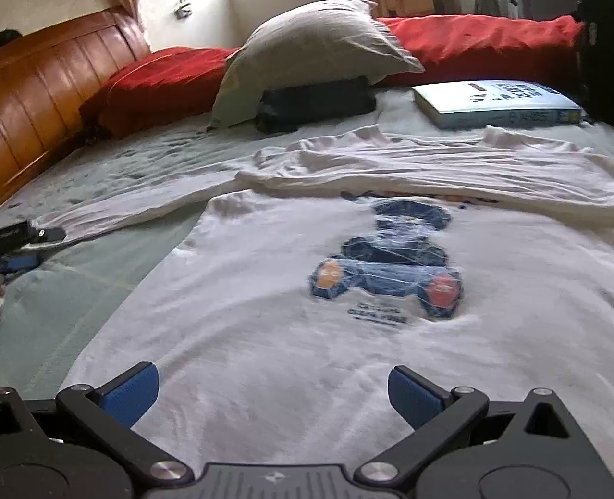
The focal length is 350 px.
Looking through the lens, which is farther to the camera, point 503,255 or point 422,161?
point 422,161

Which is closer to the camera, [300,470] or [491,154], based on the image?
[300,470]

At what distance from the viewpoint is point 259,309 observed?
9.27 inches

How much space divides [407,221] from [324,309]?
0.108m

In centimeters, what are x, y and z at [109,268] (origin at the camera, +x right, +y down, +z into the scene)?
(-20.5, 1.6, 33.4)

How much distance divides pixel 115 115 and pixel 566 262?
3.801 ft

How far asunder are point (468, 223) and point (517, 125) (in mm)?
308

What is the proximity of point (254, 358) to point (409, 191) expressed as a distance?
20.1 centimetres

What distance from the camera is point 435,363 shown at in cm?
17.7

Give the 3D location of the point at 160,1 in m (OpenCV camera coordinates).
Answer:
(-0.799, -1.481, 1.601)

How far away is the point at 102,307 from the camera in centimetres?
28.1

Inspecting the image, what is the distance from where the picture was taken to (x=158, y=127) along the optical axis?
905 mm

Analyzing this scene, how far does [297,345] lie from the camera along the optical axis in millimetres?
206

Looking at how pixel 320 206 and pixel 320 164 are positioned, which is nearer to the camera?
pixel 320 206

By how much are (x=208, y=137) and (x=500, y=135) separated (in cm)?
52.1

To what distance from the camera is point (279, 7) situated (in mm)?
2125

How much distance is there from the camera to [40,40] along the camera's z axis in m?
0.934

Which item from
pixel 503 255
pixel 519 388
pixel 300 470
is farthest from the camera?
pixel 503 255

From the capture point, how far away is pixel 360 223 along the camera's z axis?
290 mm

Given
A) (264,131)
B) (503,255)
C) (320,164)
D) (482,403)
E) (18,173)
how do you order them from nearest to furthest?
(482,403) < (503,255) < (320,164) < (264,131) < (18,173)

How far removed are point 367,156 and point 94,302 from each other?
323 mm

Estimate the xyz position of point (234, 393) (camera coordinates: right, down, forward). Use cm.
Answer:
(-4.0, 8.0, 18.6)

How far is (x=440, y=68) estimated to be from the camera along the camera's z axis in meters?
0.656
